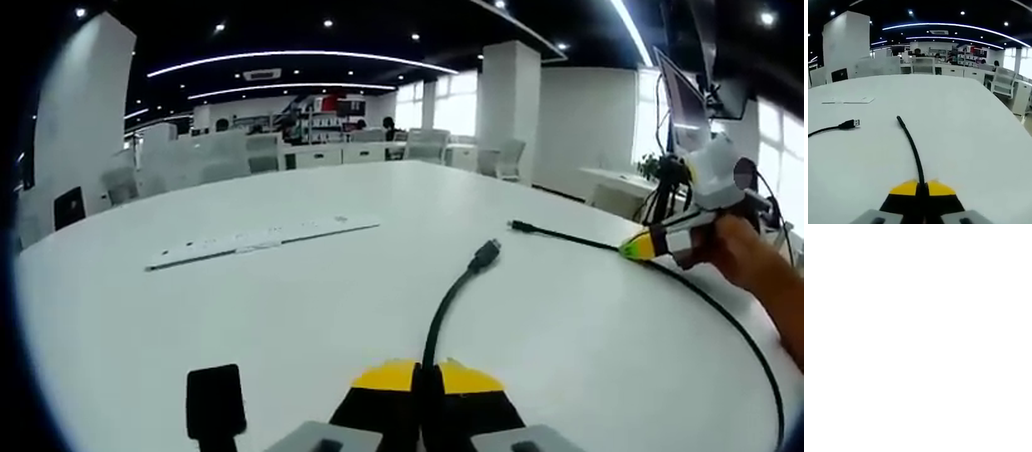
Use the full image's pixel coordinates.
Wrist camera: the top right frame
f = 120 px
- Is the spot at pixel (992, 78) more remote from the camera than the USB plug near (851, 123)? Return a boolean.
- true
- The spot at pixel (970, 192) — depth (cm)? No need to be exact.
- Close to 10 centimetres.
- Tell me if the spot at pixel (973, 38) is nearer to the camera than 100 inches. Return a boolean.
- false
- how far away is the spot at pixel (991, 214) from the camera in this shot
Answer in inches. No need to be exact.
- The spot at pixel (991, 214) sits about 3 inches away.
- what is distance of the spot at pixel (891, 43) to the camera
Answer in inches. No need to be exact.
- Roughly 224 inches.
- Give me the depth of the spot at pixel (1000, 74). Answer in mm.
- Approximately 1732 millimetres.
